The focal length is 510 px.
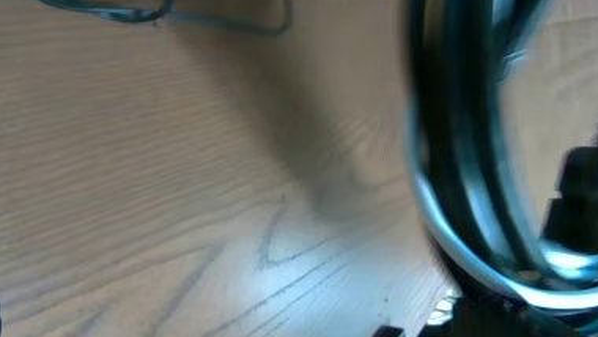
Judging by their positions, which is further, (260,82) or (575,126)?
(575,126)

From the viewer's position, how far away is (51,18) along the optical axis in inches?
10.15

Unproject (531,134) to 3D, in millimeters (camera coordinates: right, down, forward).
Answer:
(364, -55, 862)

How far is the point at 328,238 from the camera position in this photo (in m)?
0.522

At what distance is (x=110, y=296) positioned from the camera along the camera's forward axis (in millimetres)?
293

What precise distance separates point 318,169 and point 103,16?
272 millimetres

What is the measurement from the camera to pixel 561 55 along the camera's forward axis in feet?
2.668

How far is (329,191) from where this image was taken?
52.4 centimetres

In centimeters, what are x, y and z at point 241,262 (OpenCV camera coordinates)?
(-4.6, 7.3, 40.1)

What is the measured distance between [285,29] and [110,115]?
21.6 centimetres

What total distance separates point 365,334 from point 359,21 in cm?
35.4

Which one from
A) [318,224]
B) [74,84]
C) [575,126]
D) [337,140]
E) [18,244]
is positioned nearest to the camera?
[18,244]

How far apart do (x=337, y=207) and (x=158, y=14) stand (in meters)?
0.288

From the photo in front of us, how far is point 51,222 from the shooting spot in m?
0.260

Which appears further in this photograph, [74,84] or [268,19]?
[268,19]

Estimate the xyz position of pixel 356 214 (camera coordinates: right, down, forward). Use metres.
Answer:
(0.061, 0.050, 0.576)

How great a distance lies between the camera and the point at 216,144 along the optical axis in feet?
1.232

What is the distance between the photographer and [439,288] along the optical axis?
81.3 centimetres

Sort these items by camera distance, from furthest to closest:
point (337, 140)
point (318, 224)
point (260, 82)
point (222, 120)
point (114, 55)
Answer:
1. point (337, 140)
2. point (318, 224)
3. point (260, 82)
4. point (222, 120)
5. point (114, 55)

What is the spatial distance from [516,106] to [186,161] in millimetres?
671

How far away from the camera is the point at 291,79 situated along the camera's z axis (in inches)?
18.44

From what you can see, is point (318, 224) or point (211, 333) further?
point (318, 224)

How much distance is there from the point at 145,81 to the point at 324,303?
29.7 cm
